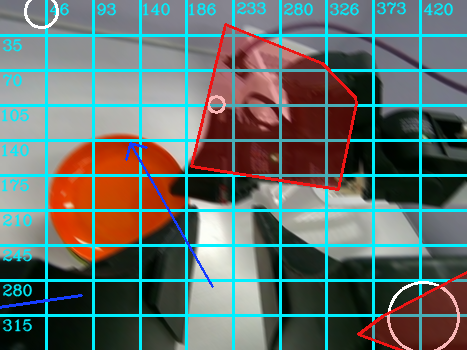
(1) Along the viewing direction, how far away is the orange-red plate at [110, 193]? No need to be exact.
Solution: approximately 31 centimeters
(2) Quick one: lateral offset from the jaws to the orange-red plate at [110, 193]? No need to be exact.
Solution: left 13 centimeters
